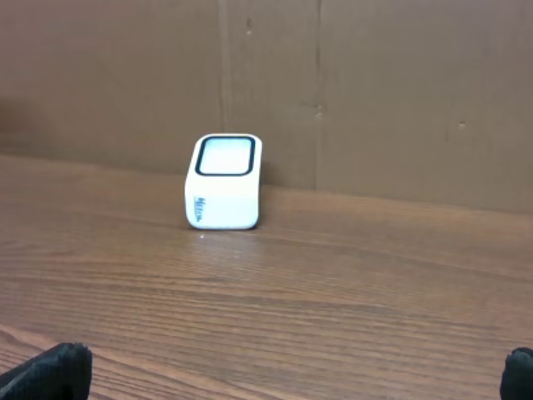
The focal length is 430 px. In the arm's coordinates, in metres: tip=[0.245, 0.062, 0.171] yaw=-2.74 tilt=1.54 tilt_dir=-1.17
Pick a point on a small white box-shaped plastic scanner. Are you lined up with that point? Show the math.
Small white box-shaped plastic scanner: pixel (223, 177)
Going straight down, the gripper lands: below the picture
Gap right in the picture ≈ -0.092 m
Gap up in the picture ≈ 0.417 m
Picture right, in the arm's axes = (cos(yaw), sin(yaw)) = (cos(-2.74), sin(-2.74)) = (-0.920, -0.391)
Picture up, in the arm's axes = (-sin(yaw), cos(yaw)) = (0.391, -0.920)
Move = gap right × picture right + gap up × picture up = -0.092 × (-0.920, -0.391) + 0.417 × (0.391, -0.920) = (0.248, -0.348) m
Goal = tip + move = (0.245, 0.062) + (0.248, -0.348) = (0.493, -0.286) m
Length of the move = √(0.248² + (-0.348)²) = 0.427 m
Lined up (within 0.02 m)? 0.427 ≥ 0.02, so no
